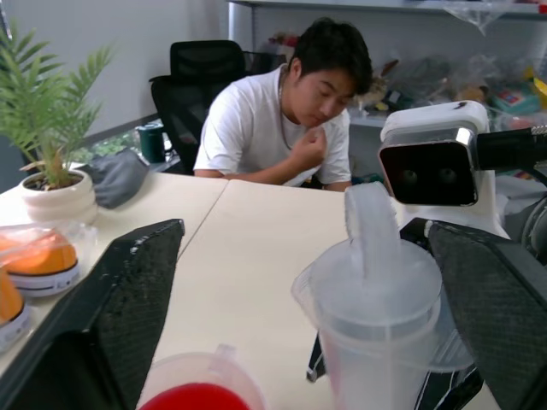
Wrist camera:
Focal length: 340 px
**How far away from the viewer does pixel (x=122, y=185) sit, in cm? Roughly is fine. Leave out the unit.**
58

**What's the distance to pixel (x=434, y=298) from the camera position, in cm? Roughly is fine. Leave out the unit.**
11

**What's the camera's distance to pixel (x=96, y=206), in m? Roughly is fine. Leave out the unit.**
0.52

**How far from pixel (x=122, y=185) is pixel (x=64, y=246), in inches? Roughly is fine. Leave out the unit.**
9

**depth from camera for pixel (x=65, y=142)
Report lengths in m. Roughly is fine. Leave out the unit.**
0.46

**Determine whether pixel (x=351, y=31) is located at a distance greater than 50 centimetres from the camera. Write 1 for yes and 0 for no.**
1

